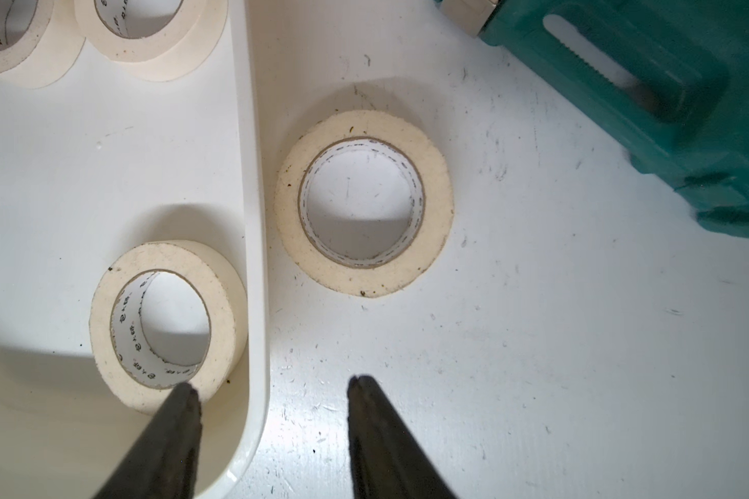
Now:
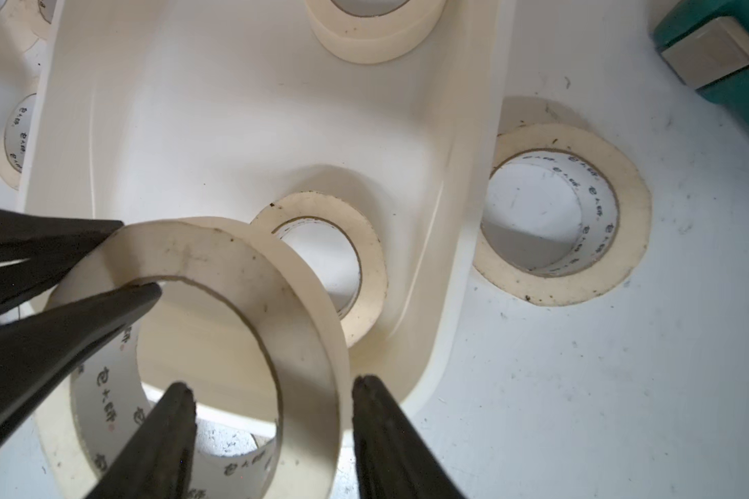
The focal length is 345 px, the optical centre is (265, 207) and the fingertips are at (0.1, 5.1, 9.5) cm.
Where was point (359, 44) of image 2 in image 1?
[154, 64]
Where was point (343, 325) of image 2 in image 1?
[195, 380]
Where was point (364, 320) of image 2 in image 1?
[221, 361]
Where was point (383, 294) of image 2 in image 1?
[232, 329]
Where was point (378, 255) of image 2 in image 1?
[218, 291]
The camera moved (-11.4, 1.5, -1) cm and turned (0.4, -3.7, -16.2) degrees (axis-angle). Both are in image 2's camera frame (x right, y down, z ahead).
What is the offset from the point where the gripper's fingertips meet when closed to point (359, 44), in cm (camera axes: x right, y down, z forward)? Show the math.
Same point in image 1: (154, 64)
Lens distortion: small
Corrected for the turn = (154, 64) rotated by (-0.4, 3.7, 16.2) degrees = (221, 47)
Shift in x = 221 - 359 = -138 px
Pixels from centre = 221 - 265 = -44 px
Depth = (focal length * move right - pixels from centre * move ahead) / shift = (345 * (-11.4) - (-44) * (-1)) / (-138) = (-3933 - 44) / (-138) = -3977 / (-138) = 28.8 cm
Right of the camera ~ 7.8 cm
Down from the camera ~ -12.7 cm
Offset = (right, down, depth) - fingertips = (7.8, -12.7, 28.8) - (0.1, 5.1, 9.5) = (7.7, -17.8, 19.3) cm
Between the fingers? no
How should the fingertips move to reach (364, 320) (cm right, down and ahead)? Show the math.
Same point in image 1: (221, 361)
Lens distortion: small
Corrected for the turn = (221, 361) rotated by (-0.4, 3.7, 16.2) degrees = (202, 347)
Shift in x = 202 - 364 = -162 px
Pixels from centre = 202 - 265 = -63 px
Depth = (focal length * move right - pixels from centre * move ahead) / shift = (345 * (-11.4) - (-63) * (-1)) / (-162) = (-3933 - 63) / (-162) = -3996 / (-162) = 24.7 cm
Right of the camera ~ 7.1 cm
Down from the camera ~ 7.5 cm
Offset = (right, down, depth) - fingertips = (7.1, 7.5, 24.7) - (0.1, 5.1, 9.5) = (7.0, 2.4, 15.2) cm
Between the fingers? no
